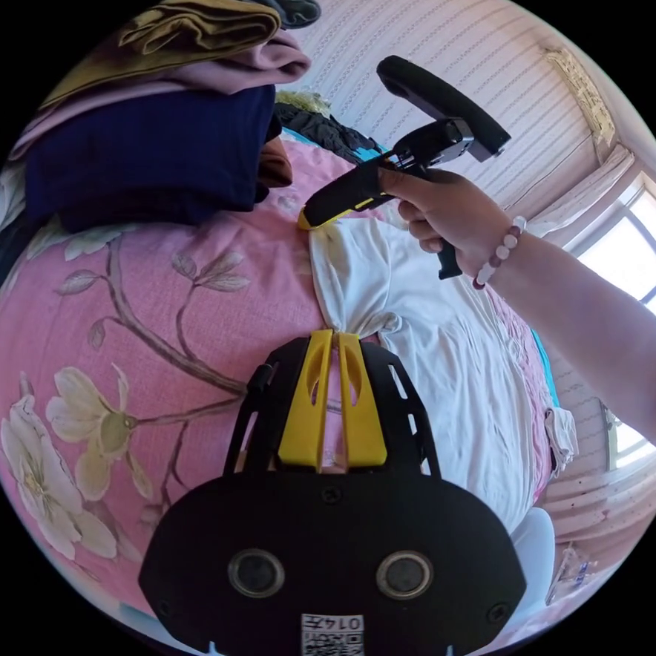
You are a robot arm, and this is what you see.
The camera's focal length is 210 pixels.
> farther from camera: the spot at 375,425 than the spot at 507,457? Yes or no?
no
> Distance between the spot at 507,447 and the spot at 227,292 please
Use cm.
48.5 centimetres
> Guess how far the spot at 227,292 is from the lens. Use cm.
15.3 centimetres
